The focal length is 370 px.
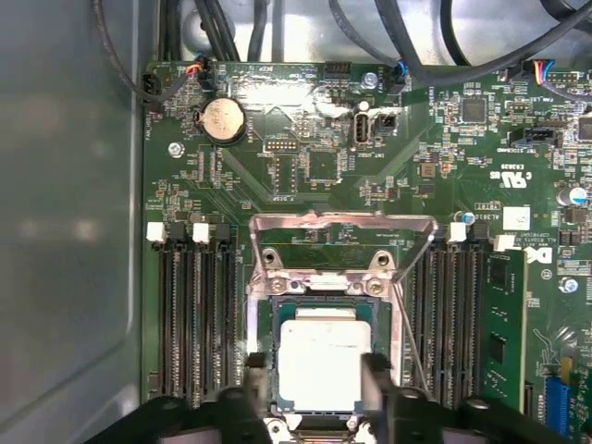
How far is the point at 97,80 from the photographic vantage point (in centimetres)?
14.3

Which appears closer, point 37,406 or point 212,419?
point 212,419

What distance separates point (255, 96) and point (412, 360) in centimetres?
15.2

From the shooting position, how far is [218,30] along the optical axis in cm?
19.0

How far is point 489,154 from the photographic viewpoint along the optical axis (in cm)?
18.2

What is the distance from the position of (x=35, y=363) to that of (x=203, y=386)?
0.281 ft

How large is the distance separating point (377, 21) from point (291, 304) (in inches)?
6.10

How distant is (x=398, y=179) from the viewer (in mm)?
182

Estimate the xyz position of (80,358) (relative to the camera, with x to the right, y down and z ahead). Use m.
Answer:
(-0.081, 0.049, 0.136)

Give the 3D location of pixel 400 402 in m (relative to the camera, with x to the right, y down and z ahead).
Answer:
(0.031, 0.051, 0.106)

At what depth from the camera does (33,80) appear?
4.23 inches

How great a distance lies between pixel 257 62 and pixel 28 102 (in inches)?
4.17

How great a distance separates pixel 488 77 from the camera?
0.181m

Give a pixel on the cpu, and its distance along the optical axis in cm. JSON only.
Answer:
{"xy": [319, 355], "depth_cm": 17.4}

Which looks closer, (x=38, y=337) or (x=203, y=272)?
(x=38, y=337)

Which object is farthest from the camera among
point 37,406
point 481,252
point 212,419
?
point 481,252

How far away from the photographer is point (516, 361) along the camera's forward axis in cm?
15.2

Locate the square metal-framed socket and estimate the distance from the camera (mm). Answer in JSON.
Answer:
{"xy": [278, 278], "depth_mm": 178}

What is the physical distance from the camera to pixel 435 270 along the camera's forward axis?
0.179m
